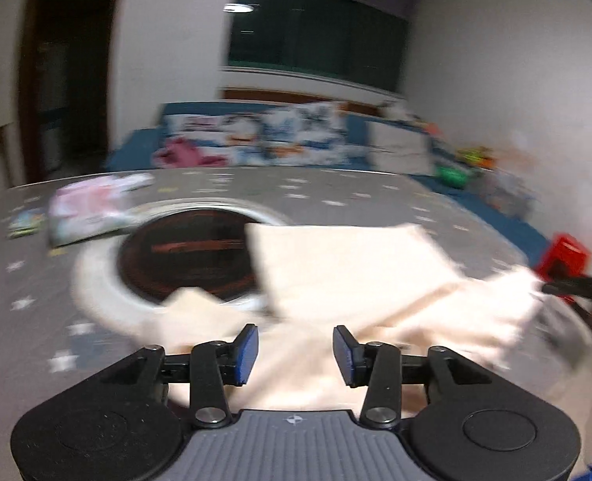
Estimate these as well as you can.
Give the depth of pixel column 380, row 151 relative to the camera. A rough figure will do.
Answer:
215 cm
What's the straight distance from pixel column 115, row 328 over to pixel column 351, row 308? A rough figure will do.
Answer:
24 cm
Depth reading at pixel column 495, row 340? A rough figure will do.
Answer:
25 cm
